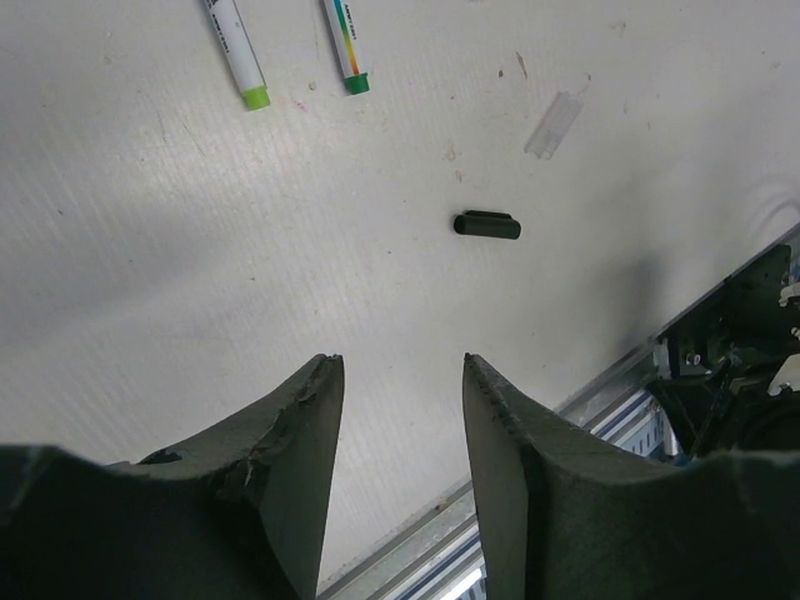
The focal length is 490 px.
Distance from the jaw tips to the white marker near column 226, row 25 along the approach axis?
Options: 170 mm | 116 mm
116 mm
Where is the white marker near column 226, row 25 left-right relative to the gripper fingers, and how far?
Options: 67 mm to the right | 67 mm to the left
67 mm to the left
